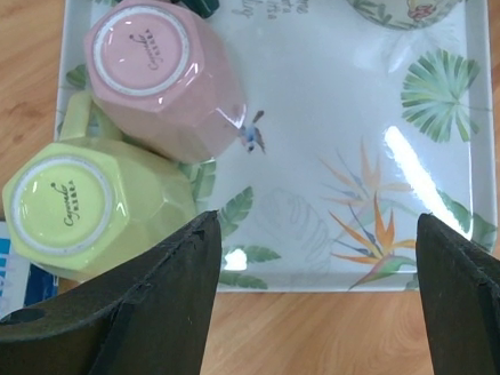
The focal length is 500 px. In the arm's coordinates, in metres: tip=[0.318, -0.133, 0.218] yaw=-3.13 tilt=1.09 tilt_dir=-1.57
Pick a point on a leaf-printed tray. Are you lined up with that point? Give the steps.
Leaf-printed tray: at (361, 152)
Where the gripper would land if lowered straight down: (306, 246)
Gap right in the picture ≈ 0.039 m
Gap up in the picture ≈ 0.068 m
Picture right, in the arm's axes = (cos(yaw), sin(yaw)) = (cos(-3.13), sin(-3.13)) = (-1.000, -0.012)
Picture up, in the arm's axes = (-sin(yaw), cos(yaw)) = (0.012, -1.000)
Move = gap right × picture right + gap up × picture up = 0.039 × (-1.000, -0.012) + 0.068 × (0.012, -1.000) = (-0.038, -0.068) m
New position = tip + move = (0.318, -0.133) + (-0.038, -0.068) = (0.280, -0.201) m
Distance to move = √((-0.038)² + (-0.068)²) = 0.078 m
Lined up (within 0.02 m)? 0.078 ≥ 0.02, so no
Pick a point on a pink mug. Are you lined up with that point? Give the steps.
Pink mug: at (169, 97)
Where the gripper would land if lowered straight down: (306, 246)
Gap right in the picture ≈ -0.073 m
Gap up in the picture ≈ 0.070 m
Picture right, in the arm's axes = (cos(yaw), sin(yaw)) = (cos(-3.13), sin(-3.13)) = (-1.000, -0.012)
Picture up, in the arm's axes = (-sin(yaw), cos(yaw)) = (0.012, -1.000)
Move = gap right × picture right + gap up × picture up = -0.073 × (-1.000, -0.012) + 0.070 × (0.012, -1.000) = (0.074, -0.069) m
New position = tip + move = (0.318, -0.133) + (0.074, -0.069) = (0.392, -0.202) m
Distance to move = √(0.074² + (-0.069)²) = 0.101 m
Lined up (within 0.02 m)? 0.101 ≥ 0.02, so no
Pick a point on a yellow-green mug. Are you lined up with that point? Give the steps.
Yellow-green mug: at (99, 201)
Where the gripper would land if lowered straight down: (306, 246)
Gap right in the picture ≈ -0.101 m
Gap up in the picture ≈ 0.015 m
Picture right, in the arm's axes = (cos(yaw), sin(yaw)) = (cos(-3.13), sin(-3.13)) = (-1.000, -0.012)
Picture up, in the arm's axes = (-sin(yaw), cos(yaw)) = (0.012, -1.000)
Move = gap right × picture right + gap up × picture up = -0.101 × (-1.000, -0.012) + 0.015 × (0.012, -1.000) = (0.101, -0.014) m
New position = tip + move = (0.318, -0.133) + (0.101, -0.014) = (0.419, -0.147) m
Distance to move = √(0.101² + (-0.014)²) = 0.102 m
Lined up (within 0.02 m)? 0.102 ≥ 0.02, so no
